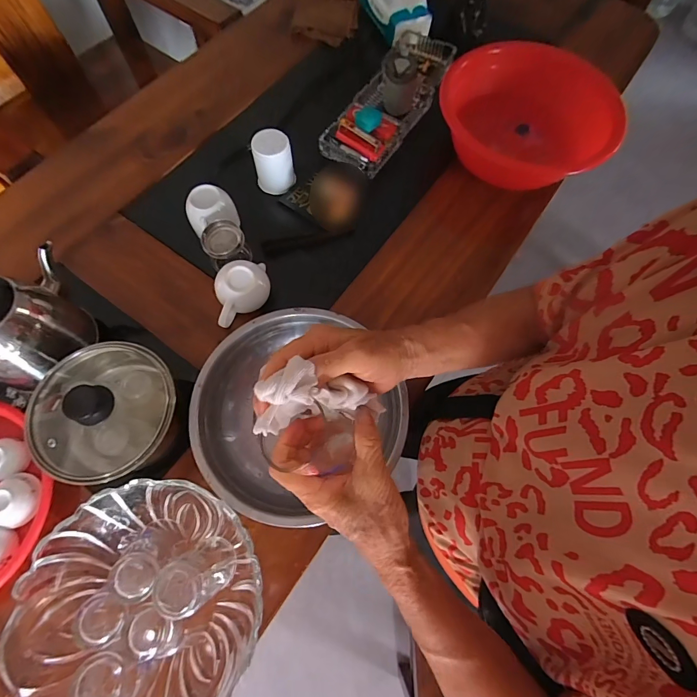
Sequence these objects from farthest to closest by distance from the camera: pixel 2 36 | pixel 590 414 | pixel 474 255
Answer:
pixel 2 36
pixel 474 255
pixel 590 414

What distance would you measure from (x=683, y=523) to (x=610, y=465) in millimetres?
43

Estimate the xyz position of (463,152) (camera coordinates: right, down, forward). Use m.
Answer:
(0.192, -0.326, 0.610)

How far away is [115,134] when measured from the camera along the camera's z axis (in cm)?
65.9

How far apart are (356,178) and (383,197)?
0.056 meters

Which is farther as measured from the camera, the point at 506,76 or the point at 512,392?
the point at 506,76

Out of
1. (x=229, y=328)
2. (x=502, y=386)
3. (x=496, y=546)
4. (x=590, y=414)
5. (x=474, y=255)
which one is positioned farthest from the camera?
(x=474, y=255)

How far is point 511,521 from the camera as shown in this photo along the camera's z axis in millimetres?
309

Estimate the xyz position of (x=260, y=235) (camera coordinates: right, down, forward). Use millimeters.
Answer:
(-144, -184, 597)

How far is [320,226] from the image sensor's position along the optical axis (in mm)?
631

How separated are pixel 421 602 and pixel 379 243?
0.525 meters

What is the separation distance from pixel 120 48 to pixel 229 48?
0.802m

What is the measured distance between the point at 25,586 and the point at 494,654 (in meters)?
0.436

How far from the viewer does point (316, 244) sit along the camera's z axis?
0.620 m

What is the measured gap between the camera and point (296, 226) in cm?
63.4

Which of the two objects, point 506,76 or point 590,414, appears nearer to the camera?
point 590,414

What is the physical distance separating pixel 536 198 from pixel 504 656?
2.148 feet

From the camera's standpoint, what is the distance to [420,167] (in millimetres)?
668

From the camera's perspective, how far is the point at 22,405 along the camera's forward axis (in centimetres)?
51.6

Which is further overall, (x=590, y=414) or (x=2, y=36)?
(x=2, y=36)

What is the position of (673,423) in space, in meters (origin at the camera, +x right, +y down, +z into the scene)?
(0.174, 0.040, 0.196)

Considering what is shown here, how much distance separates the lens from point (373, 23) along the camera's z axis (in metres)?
0.788

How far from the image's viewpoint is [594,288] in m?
0.301
